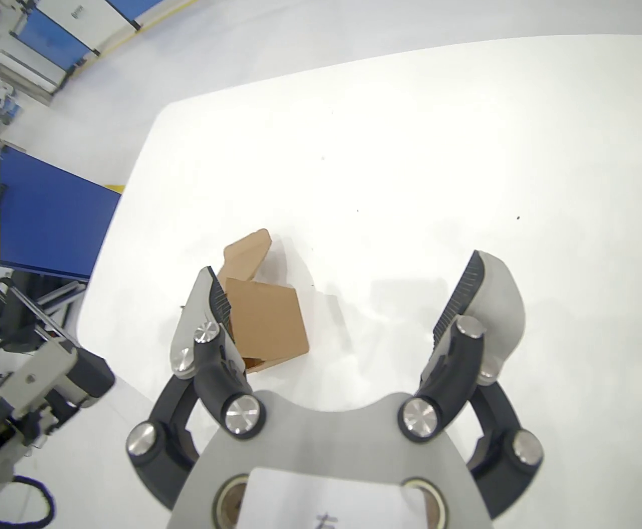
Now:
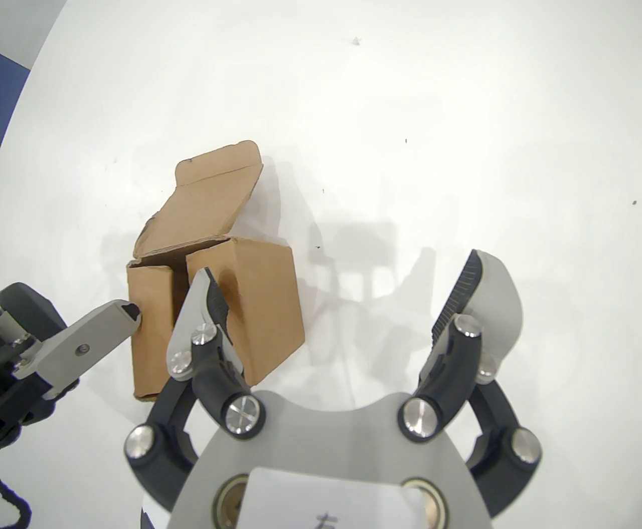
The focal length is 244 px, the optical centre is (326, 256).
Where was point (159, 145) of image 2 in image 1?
[211, 238]
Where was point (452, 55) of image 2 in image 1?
[377, 155]
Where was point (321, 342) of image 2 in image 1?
[321, 351]
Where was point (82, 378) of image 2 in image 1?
hidden
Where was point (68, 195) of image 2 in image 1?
[153, 278]
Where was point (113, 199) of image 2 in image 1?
[183, 276]
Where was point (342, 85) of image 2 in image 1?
[315, 185]
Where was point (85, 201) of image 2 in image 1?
[165, 280]
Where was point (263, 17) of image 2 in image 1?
[266, 153]
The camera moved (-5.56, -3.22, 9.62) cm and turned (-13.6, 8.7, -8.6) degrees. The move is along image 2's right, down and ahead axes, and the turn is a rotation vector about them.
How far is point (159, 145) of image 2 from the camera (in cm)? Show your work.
In image 1: (211, 238)
Lens distortion: too large to triangulate
Estimated depth ≈ 24.1 cm
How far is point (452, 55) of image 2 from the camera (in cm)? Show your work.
In image 1: (377, 155)
Lens distortion: too large to triangulate
Estimated depth ≈ 18.8 cm
